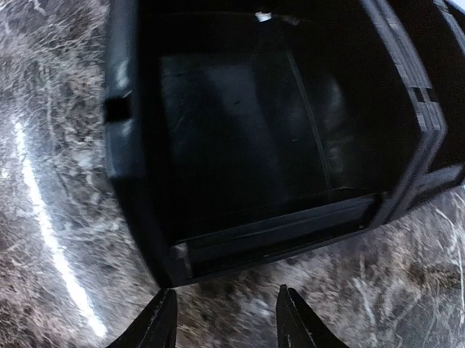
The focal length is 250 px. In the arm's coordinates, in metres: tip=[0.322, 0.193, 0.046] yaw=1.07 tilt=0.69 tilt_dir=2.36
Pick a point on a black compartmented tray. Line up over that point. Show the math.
Black compartmented tray: pixel (272, 135)
Where the gripper would land: (213, 283)
Offset right in the image ~ 0.035 m
Offset up in the image ~ 0.084 m
Image right, in the arm's axes = (cos(yaw), sin(yaw)) = (cos(1.07), sin(1.07)) = (0.480, 0.877)
Image up, in the arm's axes = (-sin(yaw), cos(yaw)) = (-0.877, 0.480)
Move = offset right * image right + offset up * image up = 0.035 * (0.480, 0.877) + 0.084 * (-0.877, 0.480) = (-0.057, 0.071) m
Goal = tip + move = (0.322, 0.193) + (-0.057, 0.071) = (0.265, 0.264) m
Distance to move = sqrt((-0.057)**2 + 0.071**2) = 0.091 m
Lined up to begin with (within 0.02 m)? 0.091 >= 0.02, so no
